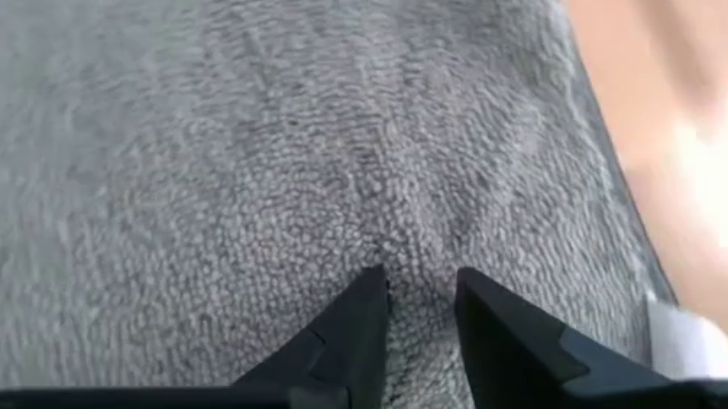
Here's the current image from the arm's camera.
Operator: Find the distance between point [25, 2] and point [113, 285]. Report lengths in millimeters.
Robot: 58mm.
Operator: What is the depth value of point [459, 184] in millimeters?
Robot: 98mm.
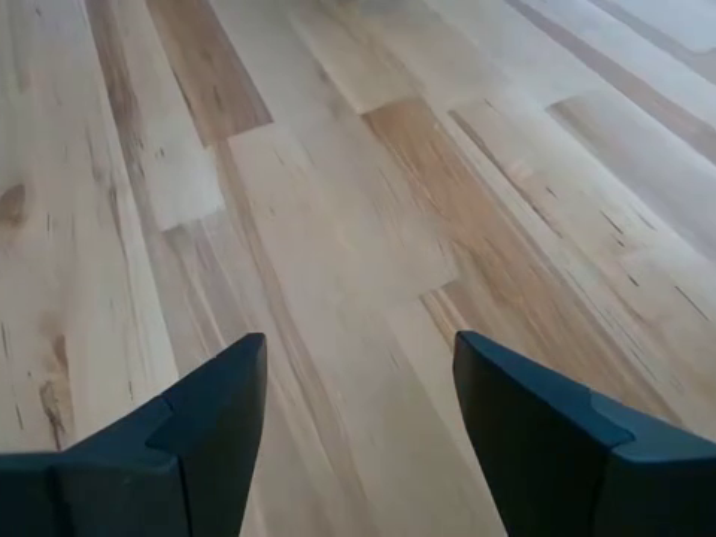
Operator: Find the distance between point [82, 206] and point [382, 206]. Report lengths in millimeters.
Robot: 156mm.
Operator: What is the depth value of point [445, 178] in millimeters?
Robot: 245mm.
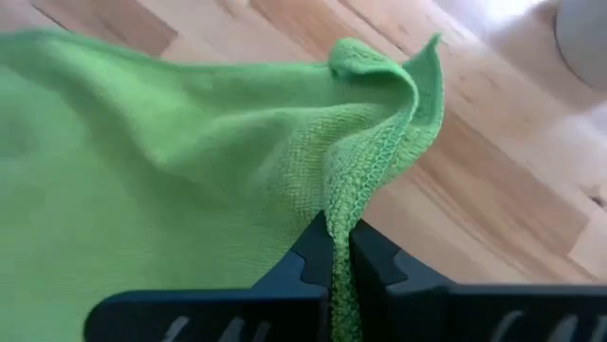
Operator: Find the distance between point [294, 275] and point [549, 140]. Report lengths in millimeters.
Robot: 251mm.
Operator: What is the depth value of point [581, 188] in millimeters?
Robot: 229mm.
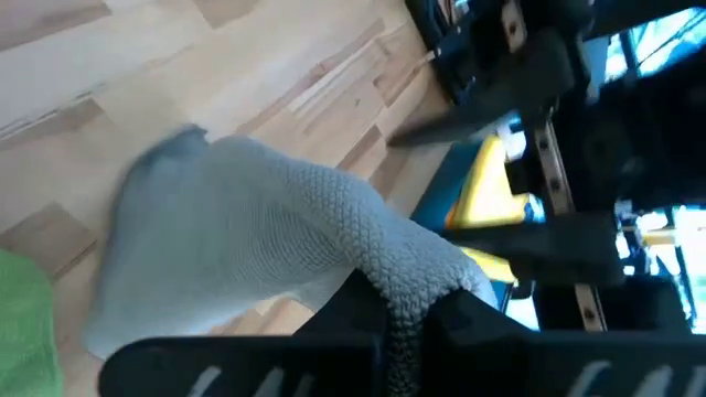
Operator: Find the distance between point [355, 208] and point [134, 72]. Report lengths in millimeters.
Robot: 264mm.
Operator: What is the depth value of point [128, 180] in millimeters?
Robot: 260mm.
